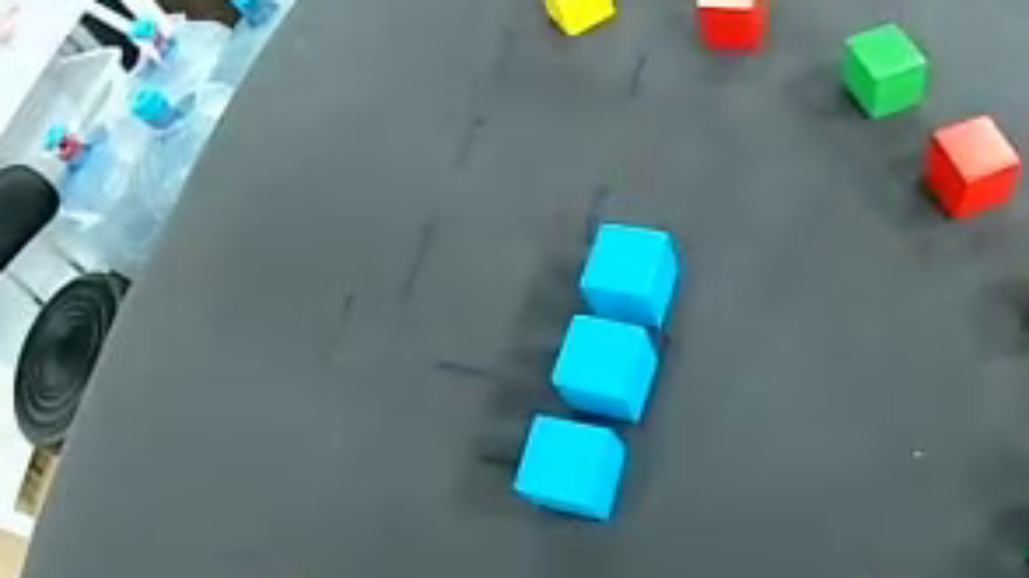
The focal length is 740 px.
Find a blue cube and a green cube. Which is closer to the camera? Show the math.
Blue cube: pixel (572, 464), depth ≈ 26.6 cm
Green cube: pixel (883, 68), depth ≈ 30.5 cm
Comparison: 26.6 < 30.5
Answer: blue cube
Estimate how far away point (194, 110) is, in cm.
109.9
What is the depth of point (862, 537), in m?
0.254
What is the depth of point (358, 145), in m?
0.412
